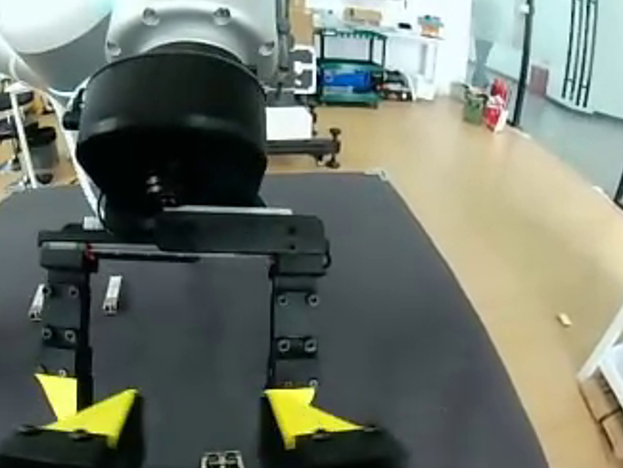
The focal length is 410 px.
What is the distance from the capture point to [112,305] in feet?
1.24

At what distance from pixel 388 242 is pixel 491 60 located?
4.54 meters

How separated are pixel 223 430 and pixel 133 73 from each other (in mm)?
272

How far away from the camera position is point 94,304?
0.39 m

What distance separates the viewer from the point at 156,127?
108 millimetres

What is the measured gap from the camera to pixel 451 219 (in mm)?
2145

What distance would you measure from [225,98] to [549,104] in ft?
14.89

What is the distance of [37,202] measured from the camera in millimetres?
552

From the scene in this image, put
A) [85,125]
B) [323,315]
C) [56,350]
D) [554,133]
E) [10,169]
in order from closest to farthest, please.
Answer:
[85,125] → [56,350] → [323,315] → [10,169] → [554,133]

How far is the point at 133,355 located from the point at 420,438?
0.875 feet

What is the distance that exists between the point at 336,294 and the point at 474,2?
4.90 meters

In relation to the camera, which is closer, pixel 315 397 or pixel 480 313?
pixel 315 397

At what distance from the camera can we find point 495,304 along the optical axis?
63.21 inches

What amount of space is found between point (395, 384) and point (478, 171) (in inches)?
106.16

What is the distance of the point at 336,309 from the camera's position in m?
0.42

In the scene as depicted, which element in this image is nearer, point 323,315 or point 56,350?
point 56,350

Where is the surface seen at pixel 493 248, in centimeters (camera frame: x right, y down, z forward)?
(95.1, 6.4, 194.7)

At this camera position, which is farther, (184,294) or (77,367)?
(184,294)

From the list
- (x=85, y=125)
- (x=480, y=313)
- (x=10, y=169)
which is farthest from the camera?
(x=10, y=169)

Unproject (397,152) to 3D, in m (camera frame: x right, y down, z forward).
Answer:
(0.640, -0.583, 2.864)

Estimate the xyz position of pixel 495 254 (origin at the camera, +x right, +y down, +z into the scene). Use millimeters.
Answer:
(944, 91, 1908)

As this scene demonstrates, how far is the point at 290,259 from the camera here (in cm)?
18.0

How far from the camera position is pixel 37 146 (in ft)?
6.37
